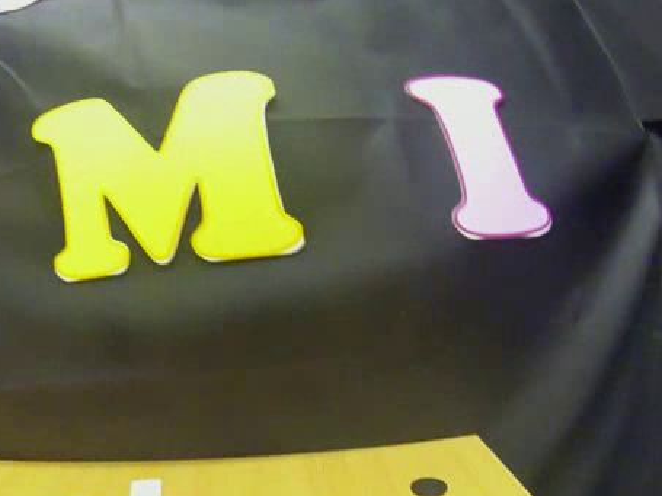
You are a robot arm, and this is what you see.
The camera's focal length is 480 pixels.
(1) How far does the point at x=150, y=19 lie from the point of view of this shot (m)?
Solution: 0.658
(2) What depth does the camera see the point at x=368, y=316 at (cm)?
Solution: 68.0
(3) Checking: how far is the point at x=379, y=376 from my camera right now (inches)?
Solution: 27.6
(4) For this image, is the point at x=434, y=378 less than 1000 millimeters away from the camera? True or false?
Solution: true
